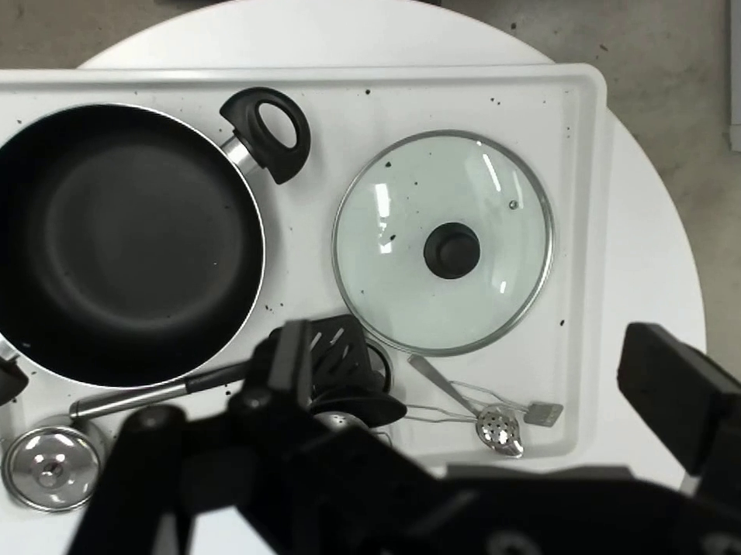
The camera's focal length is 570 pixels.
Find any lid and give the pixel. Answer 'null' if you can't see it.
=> column 398, row 269
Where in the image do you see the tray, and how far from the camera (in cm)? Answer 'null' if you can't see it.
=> column 590, row 230, 64.8 centimetres
